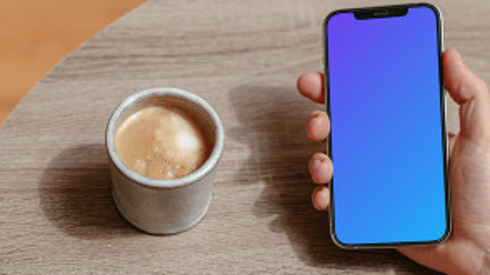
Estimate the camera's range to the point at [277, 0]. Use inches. 27.1 in
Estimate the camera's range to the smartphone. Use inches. 24.1 in
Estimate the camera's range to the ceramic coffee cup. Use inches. 22.2 in
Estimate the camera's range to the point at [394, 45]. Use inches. 24.2 in
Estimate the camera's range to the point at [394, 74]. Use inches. 24.1 in
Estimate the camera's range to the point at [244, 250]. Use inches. 24.3 in
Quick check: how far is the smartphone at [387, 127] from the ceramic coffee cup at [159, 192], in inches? 6.2 in
